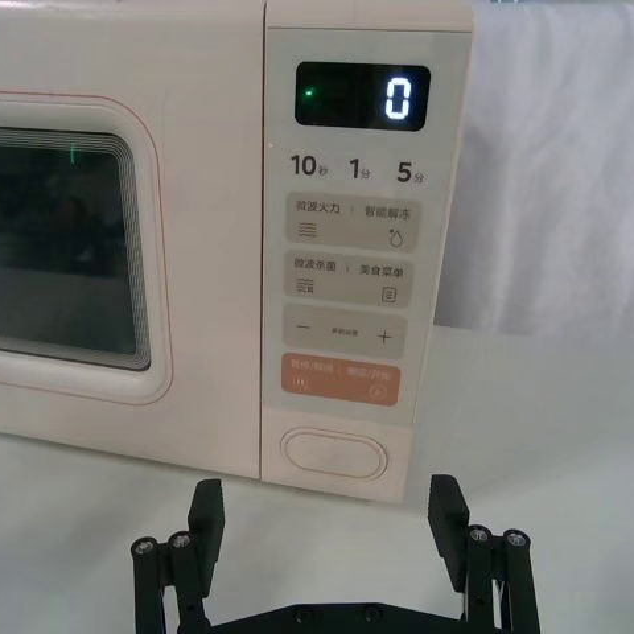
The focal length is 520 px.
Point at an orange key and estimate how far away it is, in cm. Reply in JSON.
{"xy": [340, 381], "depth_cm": 26.2}
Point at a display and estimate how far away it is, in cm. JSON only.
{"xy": [362, 97], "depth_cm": 20.8}
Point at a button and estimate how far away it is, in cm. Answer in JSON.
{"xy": [337, 455], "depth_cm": 28.1}
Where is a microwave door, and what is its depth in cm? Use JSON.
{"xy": [12, 239], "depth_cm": 27.5}
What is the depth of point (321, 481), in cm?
29.2
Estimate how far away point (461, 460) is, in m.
0.35
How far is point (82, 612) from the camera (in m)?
0.24
